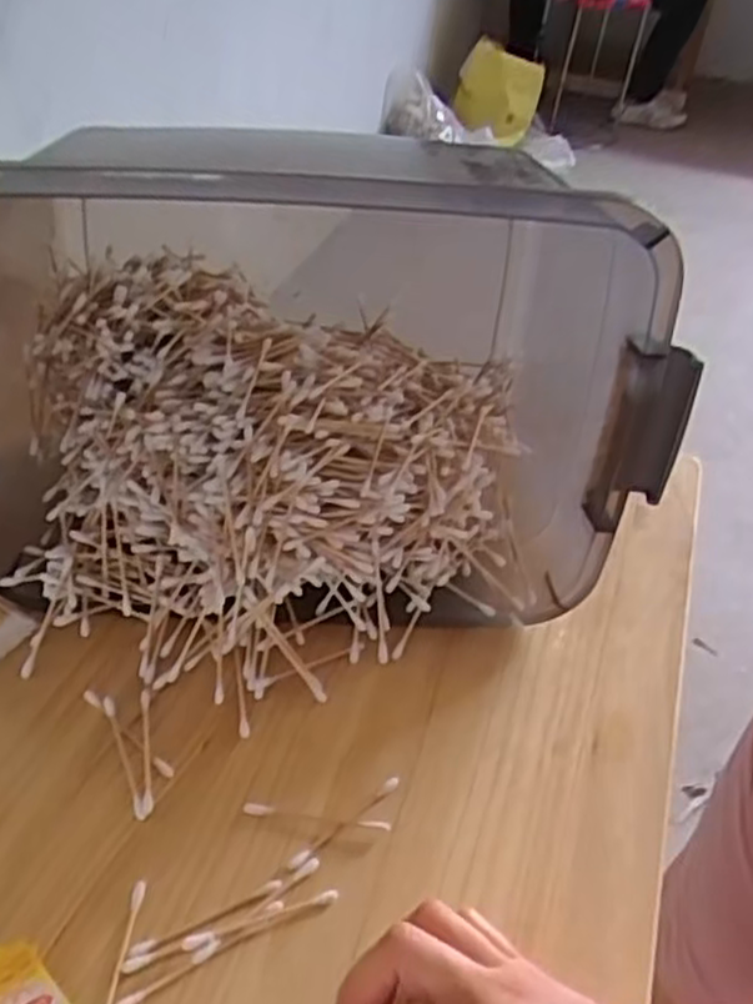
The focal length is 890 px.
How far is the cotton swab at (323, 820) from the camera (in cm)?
43.8
